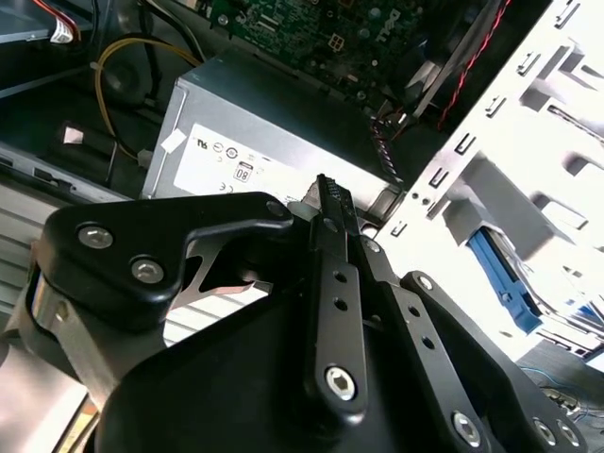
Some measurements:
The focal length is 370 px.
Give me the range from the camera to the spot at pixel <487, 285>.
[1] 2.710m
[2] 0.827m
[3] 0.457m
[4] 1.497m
3
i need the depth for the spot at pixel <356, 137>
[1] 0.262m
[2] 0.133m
1
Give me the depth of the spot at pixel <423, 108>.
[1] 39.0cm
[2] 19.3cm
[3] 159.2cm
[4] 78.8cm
2
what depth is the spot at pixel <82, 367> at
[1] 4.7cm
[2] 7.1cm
2
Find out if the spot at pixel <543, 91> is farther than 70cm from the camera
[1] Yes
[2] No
2
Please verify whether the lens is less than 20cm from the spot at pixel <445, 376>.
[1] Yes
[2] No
1
